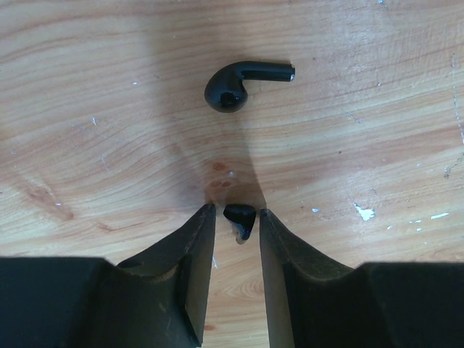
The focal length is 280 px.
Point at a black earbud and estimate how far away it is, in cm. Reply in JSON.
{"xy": [226, 96], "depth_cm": 9.9}
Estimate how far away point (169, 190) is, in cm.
14.1
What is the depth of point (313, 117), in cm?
11.6
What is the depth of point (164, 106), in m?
0.11
